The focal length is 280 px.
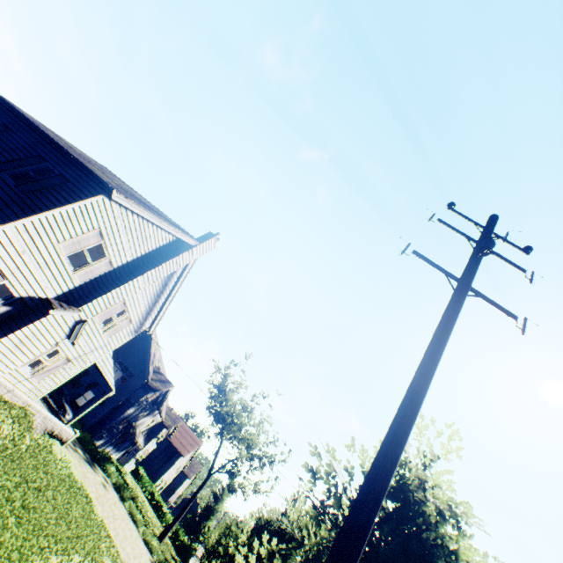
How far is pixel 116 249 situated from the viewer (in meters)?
13.2

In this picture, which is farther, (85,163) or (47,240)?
(85,163)

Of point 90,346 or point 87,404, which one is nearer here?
point 90,346

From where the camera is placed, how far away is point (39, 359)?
1384cm

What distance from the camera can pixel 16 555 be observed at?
8023mm

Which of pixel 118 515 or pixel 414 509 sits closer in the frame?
pixel 414 509

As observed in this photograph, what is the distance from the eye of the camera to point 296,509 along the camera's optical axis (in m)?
5.54

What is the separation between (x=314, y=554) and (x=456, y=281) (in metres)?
5.00

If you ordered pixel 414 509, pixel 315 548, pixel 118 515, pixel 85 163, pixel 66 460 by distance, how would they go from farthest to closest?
pixel 118 515, pixel 66 460, pixel 85 163, pixel 315 548, pixel 414 509

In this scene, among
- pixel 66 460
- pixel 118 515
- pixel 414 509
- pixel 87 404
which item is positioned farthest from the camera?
pixel 87 404

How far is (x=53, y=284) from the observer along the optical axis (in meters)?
11.7

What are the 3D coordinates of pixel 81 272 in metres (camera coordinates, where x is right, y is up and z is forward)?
(-8.81, 0.41, 12.39)

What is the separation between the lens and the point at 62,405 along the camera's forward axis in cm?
2398

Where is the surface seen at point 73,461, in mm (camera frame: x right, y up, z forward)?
(-13973, -12082, 18906)

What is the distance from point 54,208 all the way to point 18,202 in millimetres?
1191

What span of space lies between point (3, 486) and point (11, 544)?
1.92 meters

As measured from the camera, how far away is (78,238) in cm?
1139

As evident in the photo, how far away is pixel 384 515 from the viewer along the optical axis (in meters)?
4.52

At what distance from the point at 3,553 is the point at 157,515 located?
147 ft

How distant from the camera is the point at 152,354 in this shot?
3288 cm

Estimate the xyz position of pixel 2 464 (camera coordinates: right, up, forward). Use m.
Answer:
(-10.11, -6.61, 10.19)

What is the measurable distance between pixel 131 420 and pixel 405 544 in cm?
3431

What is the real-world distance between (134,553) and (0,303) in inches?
754
